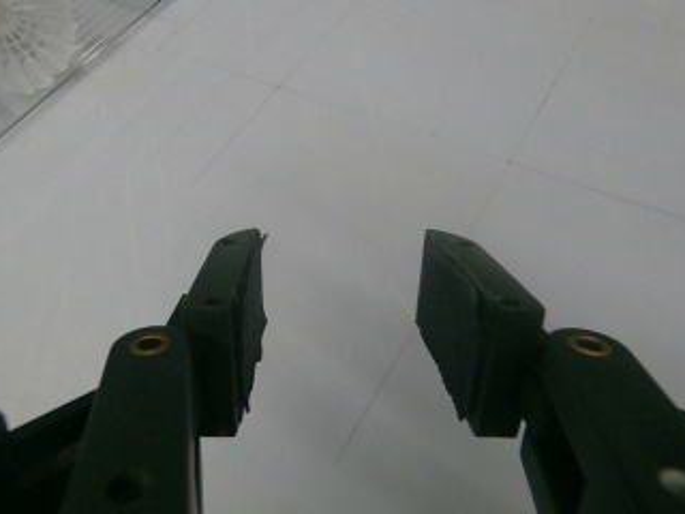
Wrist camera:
| distance camera to the surface at 272,208 (centimetres) | 20 |
| the shuttlecock @ 7,37 z distance from camera (centimetres) | 28 |
| depth margin the surface at 551,76 over the surface at 155,303 (centimetres) | 4 |
| estimated depth of the surface at 523,219 (centimetres) | 18 |
| depth to the surface at 251,189 (centimetres) | 21 |
| camera range to the surface at 11,91 (centimetres) | 26 |
| range to the surface at 405,63 (centimetres) | 24 |
